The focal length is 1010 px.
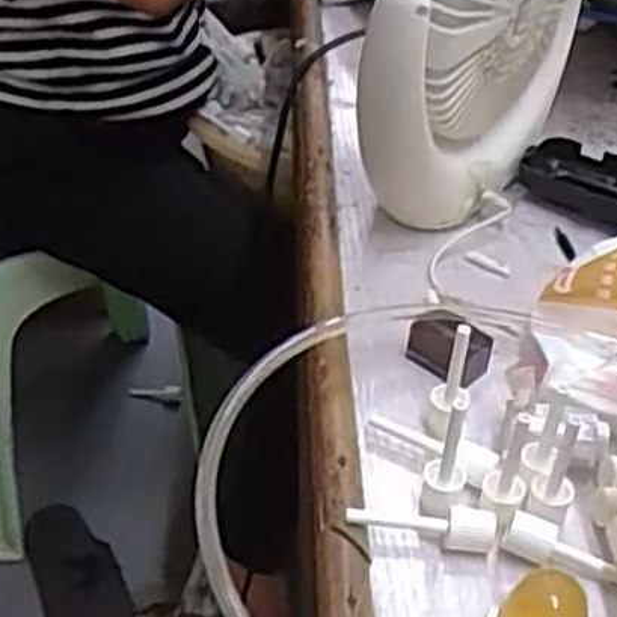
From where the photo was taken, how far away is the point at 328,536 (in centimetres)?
43.7

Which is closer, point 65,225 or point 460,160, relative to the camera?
point 460,160

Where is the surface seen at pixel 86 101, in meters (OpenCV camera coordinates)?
(-0.198, -0.185, 0.925)

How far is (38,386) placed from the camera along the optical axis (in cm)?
162.2

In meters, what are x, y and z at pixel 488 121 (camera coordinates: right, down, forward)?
(0.111, -0.115, 0.614)

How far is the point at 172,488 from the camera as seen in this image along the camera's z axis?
1.424m

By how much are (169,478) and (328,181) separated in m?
0.871

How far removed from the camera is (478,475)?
1.475 ft

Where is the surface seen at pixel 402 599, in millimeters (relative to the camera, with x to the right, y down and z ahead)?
(39, 122, 416)

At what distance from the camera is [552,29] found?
0.621 metres

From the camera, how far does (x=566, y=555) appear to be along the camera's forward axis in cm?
42.8

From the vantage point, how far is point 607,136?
0.739 metres

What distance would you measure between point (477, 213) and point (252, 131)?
16.56 inches

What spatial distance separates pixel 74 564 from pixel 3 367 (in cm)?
27.0

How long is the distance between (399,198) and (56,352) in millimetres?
1128

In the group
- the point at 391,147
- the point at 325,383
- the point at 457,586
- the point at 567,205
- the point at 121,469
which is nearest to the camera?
the point at 457,586

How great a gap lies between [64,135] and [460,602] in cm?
65.9

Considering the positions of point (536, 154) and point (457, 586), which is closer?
point (457, 586)

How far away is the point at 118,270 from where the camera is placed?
3.374 feet

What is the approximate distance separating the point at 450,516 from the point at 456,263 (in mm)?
211

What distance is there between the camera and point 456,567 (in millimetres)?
434

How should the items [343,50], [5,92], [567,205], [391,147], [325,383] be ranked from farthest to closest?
1. [5,92]
2. [343,50]
3. [567,205]
4. [391,147]
5. [325,383]

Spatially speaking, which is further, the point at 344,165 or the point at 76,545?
the point at 76,545
